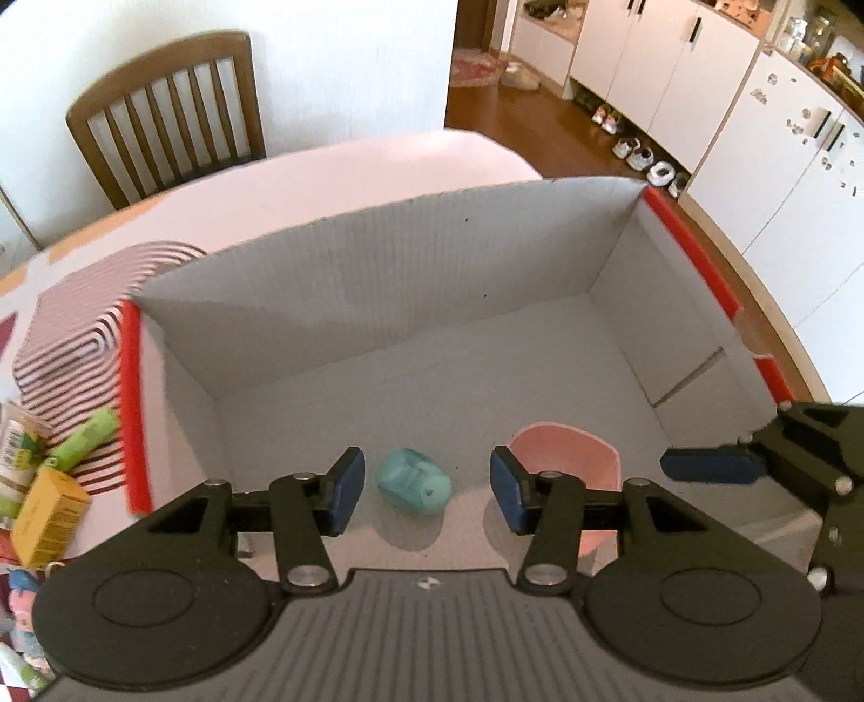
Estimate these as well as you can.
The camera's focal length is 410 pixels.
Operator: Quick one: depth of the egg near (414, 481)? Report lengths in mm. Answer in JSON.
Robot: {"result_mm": 197}
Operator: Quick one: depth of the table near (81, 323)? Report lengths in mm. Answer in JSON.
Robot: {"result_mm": 240}
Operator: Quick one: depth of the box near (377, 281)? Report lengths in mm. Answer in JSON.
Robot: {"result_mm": 200}
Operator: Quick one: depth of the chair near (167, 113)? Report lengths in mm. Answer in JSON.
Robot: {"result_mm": 682}
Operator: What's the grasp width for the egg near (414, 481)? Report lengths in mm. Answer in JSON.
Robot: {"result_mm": 39}
